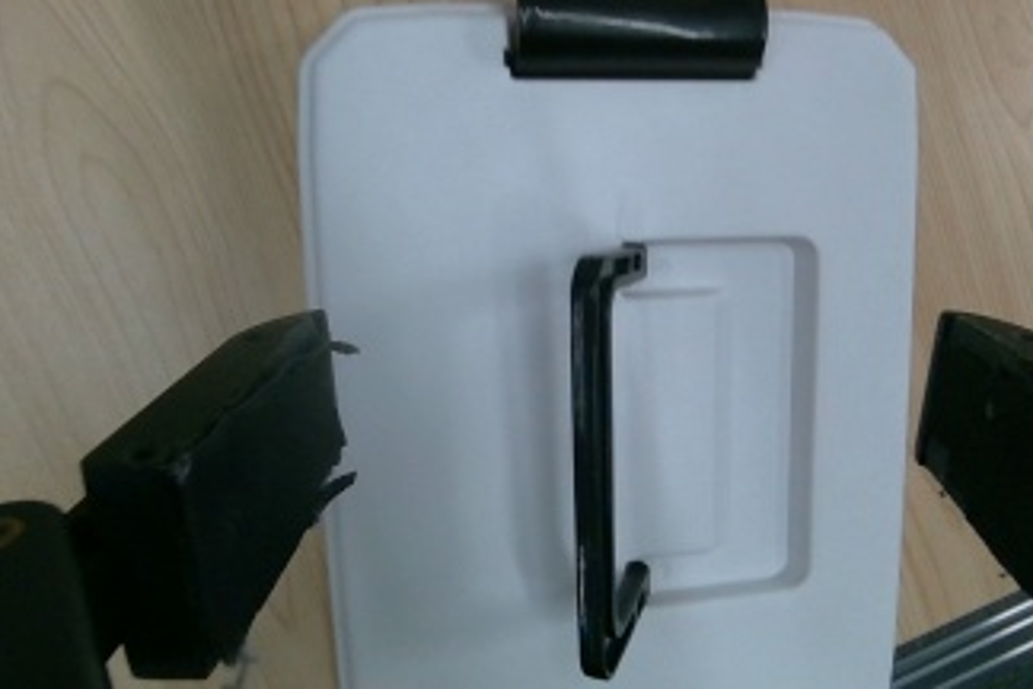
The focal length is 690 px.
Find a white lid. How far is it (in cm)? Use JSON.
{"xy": [425, 212], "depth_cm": 18.2}
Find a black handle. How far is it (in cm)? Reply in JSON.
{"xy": [600, 464], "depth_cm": 15.7}
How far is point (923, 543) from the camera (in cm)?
25.5
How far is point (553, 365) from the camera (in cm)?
19.1
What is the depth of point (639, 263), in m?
0.19
